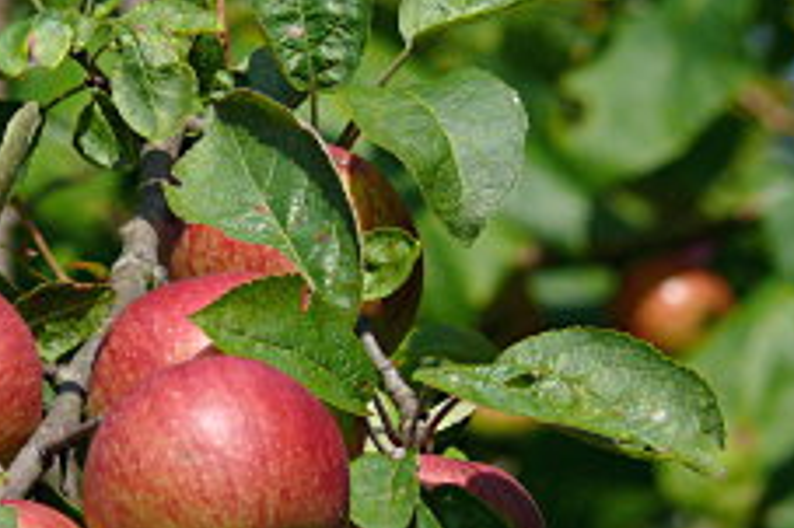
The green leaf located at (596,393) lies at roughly 0.794 meters from the camera.
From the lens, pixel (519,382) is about 0.796 meters away.
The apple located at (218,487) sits 0.764 meters from the camera.
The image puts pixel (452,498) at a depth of 0.786 meters.
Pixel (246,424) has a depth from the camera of 0.769 meters.
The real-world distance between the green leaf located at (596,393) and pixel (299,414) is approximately 0.077 meters.
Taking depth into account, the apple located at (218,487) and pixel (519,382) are 0.087 meters apart.
